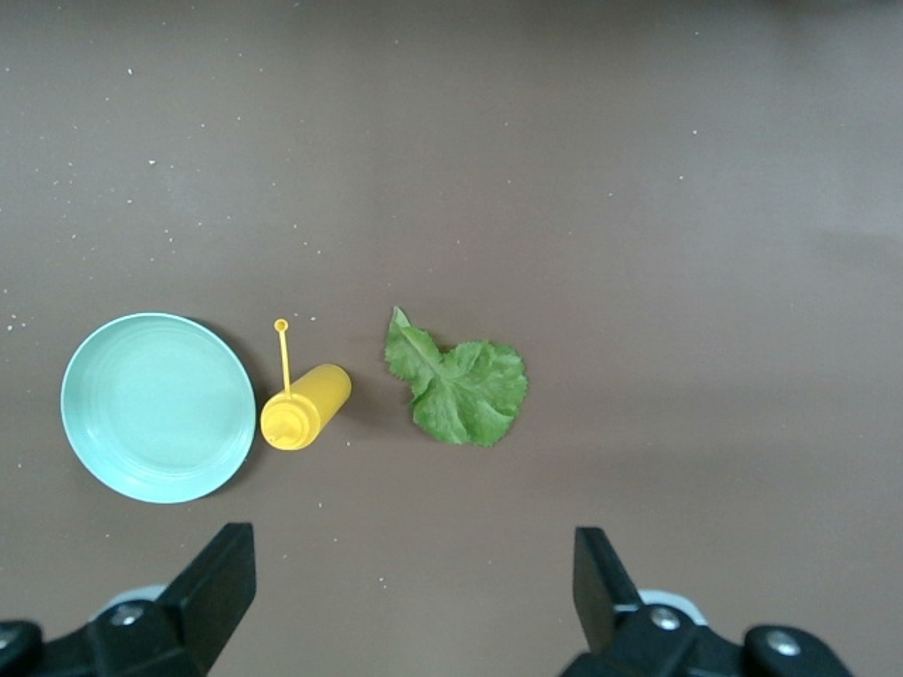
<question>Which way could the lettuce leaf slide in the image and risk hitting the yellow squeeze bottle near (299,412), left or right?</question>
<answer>left</answer>
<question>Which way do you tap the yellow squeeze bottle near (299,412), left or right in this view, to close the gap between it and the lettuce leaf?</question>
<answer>right</answer>
